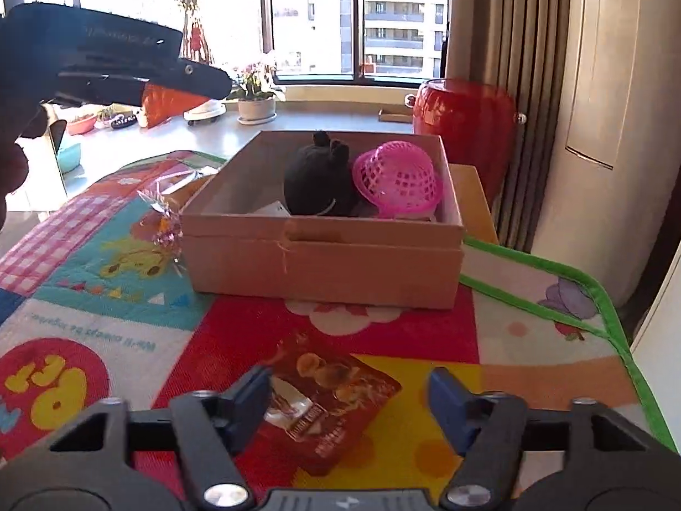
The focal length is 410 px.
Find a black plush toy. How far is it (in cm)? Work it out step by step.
Location: (319, 186)
Edge pixels: (285, 172), (351, 174)
Size in the image = √((351 − 285)² + (174 − 172)²) = 66 px
True size ≈ 6.1 cm
Distance from the camera = focal length × true size ÷ size in the image = 410 × 6.1 ÷ 66 = 37.9 cm
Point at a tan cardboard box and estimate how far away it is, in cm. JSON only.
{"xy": [371, 261], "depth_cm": 27.7}
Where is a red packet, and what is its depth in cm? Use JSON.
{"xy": [328, 396], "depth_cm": 22.1}
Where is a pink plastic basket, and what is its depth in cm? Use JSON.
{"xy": [396, 176], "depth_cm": 35.2}
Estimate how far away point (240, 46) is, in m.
2.66
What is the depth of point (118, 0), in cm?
252.8
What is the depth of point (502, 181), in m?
1.01
